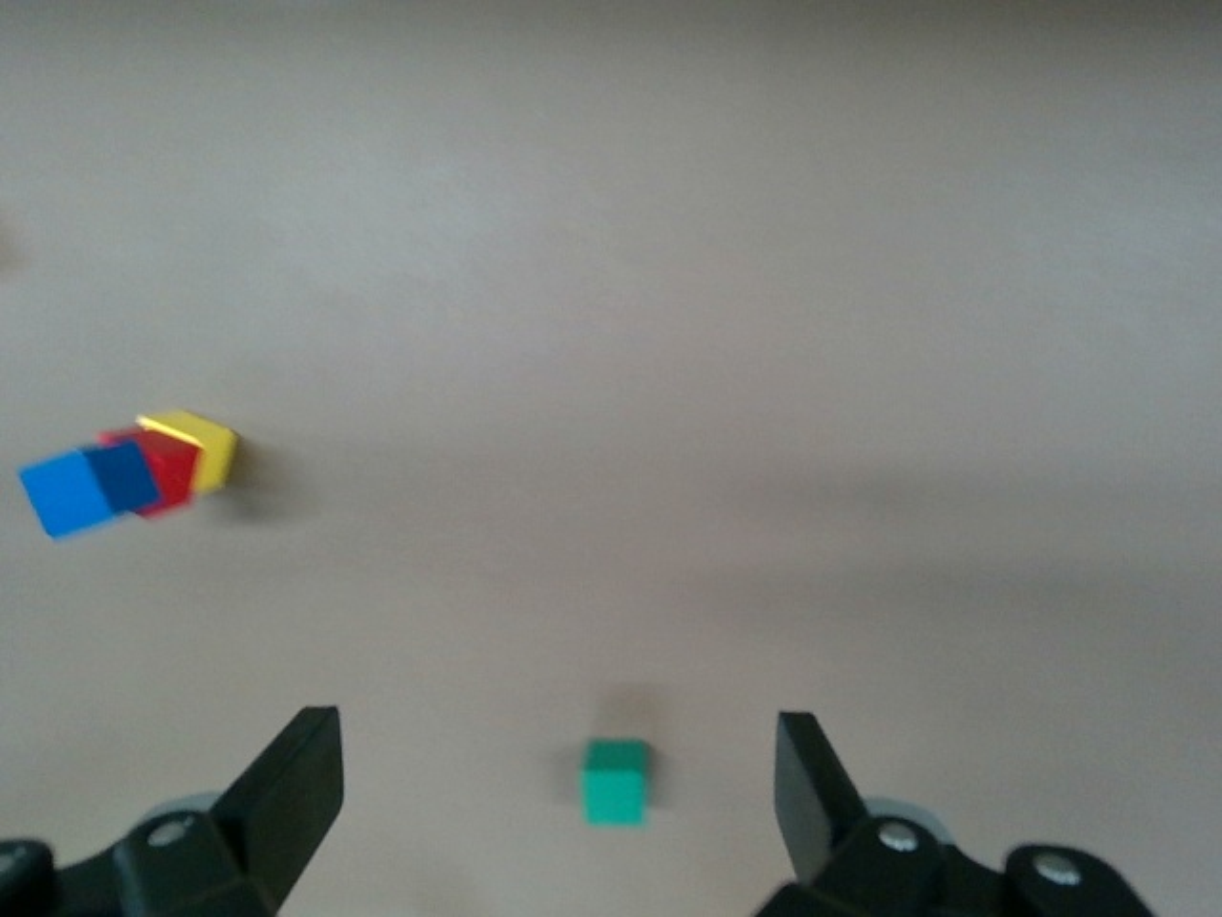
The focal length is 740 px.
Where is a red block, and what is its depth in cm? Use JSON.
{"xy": [172, 459], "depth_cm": 53.6}
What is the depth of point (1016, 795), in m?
0.618
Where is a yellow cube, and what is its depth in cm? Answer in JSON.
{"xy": [218, 440], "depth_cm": 59.2}
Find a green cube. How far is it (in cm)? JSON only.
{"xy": [617, 763], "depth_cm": 60.2}
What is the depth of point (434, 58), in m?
0.546
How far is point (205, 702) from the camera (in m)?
0.665
